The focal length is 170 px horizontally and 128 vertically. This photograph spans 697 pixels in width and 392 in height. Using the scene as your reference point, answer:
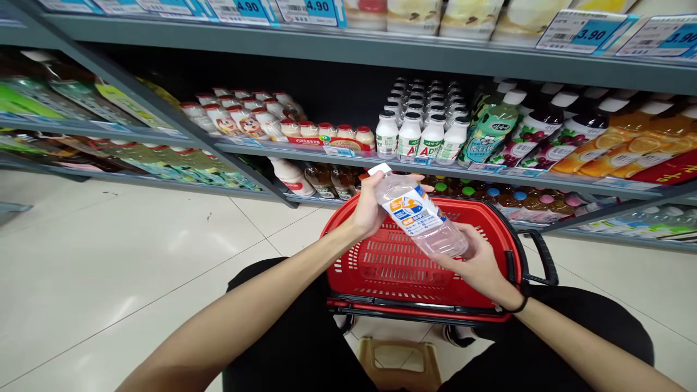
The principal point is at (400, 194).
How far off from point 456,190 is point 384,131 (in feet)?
1.419

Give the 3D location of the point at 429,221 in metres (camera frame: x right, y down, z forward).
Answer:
(0.038, 0.047, 0.224)

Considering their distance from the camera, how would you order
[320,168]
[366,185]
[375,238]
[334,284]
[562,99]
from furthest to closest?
[375,238], [320,168], [334,284], [562,99], [366,185]

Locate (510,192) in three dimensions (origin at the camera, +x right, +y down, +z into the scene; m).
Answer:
(0.420, -0.011, 0.653)

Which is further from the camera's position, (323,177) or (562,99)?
(323,177)

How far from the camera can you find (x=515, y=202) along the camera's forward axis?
0.625 m

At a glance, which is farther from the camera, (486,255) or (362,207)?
(486,255)

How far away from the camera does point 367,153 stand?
1.442ft

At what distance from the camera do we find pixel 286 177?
0.630m

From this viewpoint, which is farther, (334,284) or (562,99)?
(334,284)

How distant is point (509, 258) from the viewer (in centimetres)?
42.9

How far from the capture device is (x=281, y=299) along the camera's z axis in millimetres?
217

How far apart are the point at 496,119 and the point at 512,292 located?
0.365m

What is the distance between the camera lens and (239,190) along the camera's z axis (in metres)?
0.796

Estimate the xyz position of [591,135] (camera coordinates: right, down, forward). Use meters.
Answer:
(0.345, -0.139, 0.312)

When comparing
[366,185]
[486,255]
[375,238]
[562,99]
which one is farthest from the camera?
[375,238]

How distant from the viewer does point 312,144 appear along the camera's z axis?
0.422m

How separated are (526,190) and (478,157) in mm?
467

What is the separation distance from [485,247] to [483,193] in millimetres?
448

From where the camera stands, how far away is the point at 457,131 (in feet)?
1.168

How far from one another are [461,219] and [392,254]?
0.360 m

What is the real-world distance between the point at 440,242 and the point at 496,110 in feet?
1.053

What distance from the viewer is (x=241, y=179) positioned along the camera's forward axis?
0.691 m
